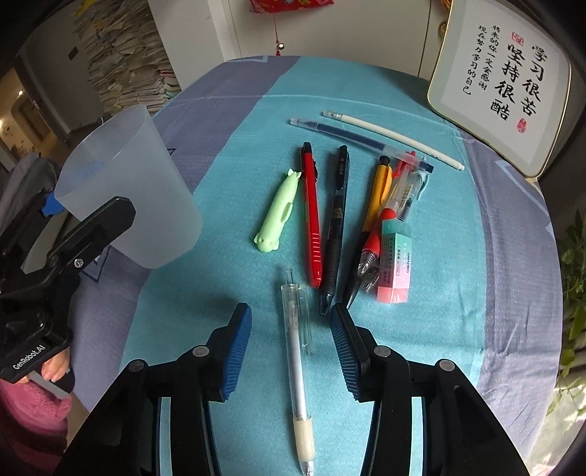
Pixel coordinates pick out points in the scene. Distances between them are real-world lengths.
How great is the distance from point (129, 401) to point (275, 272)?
112 mm

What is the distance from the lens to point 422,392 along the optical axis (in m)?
0.061

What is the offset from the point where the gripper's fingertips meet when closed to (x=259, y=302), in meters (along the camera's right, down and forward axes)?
(-0.021, -0.004, 0.007)

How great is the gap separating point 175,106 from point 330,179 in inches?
11.05

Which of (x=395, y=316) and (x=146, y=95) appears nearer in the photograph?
(x=395, y=316)

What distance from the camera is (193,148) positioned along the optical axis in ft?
0.679

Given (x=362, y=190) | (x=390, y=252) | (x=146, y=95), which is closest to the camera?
(x=390, y=252)

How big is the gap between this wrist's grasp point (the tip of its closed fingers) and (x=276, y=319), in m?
0.012

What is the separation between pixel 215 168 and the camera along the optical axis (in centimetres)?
18.9

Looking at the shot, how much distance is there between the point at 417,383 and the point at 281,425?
0.281ft

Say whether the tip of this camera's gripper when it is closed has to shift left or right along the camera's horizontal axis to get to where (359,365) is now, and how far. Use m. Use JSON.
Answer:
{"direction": "right", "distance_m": 0.024}

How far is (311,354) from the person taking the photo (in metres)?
0.121

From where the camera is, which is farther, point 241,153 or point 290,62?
point 290,62

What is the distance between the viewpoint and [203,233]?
0.529 ft

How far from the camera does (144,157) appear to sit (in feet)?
0.288

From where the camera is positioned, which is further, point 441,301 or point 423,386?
point 441,301

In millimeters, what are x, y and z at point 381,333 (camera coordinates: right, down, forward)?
(54, 50, 121)

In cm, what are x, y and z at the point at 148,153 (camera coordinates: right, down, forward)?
(-7.2, -4.9, 9.0)

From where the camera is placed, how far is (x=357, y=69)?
270 mm

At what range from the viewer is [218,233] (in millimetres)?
160

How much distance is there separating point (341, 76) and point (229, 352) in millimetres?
360

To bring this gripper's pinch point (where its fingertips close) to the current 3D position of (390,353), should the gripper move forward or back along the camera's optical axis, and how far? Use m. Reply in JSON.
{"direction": "back", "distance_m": 0.054}

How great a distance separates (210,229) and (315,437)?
0.525 ft

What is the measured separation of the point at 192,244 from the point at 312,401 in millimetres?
134

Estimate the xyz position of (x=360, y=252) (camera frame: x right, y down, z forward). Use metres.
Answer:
(0.044, 0.001, 0.137)

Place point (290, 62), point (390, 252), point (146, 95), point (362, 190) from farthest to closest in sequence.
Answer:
point (146, 95) → point (290, 62) → point (362, 190) → point (390, 252)

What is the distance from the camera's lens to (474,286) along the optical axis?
0.125m
